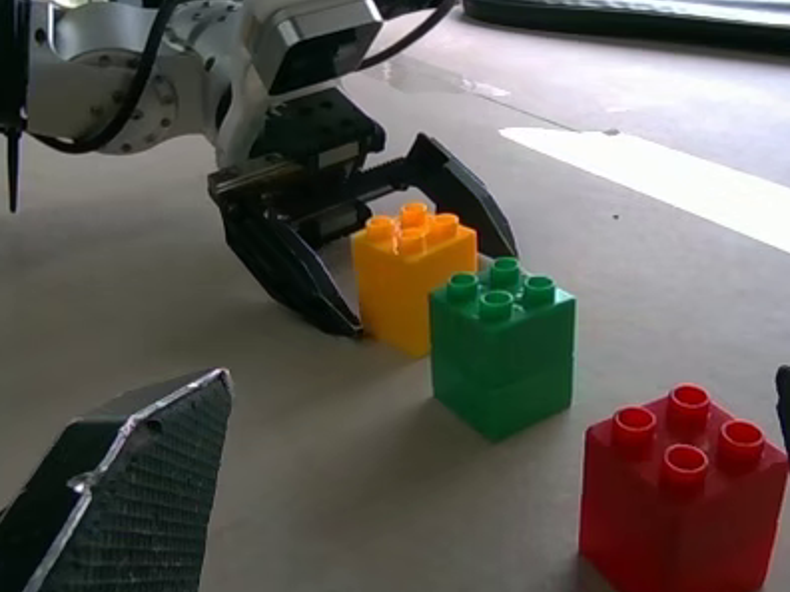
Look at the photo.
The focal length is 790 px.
(1) How wide does the red cube measure?
Solution: I'd put it at 5.1cm.
